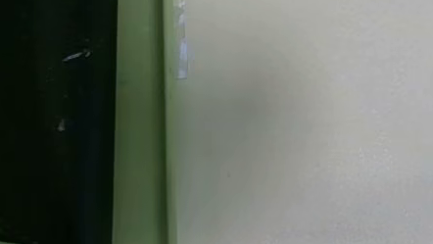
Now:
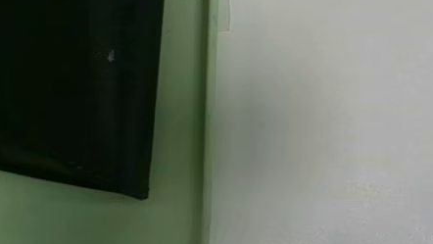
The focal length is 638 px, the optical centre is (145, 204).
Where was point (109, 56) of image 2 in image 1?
[58, 125]
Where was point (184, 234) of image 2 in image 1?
out of view
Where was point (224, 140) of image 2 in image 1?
[189, 193]
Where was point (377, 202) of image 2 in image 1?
out of view
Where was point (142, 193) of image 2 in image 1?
out of view
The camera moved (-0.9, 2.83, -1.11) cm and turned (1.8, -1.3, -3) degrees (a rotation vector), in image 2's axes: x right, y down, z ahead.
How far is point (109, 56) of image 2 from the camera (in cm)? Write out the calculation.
Same point in image 1: (58, 125)
Lens distortion: small
Corrected for the turn = (58, 125) rotated by (-1.8, 1.3, 3) degrees = (77, 141)
Shift in y = 141 − 56 = 85 px
Pixels from centre = 141 − 204 = -63 px
Depth = (focal length × move down − pixels from centre × move ahead) ÷ shift = (638 × 2.83 − (-63) × (-1.11)) ÷ 85 = (1805.54 − 69.93) ÷ 85 = 1735.61 ÷ 85 = 20.4 cm
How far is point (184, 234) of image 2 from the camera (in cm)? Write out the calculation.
Same point in image 1: out of view, so can't triangulate
Depth by eye ≈ 24.1 cm
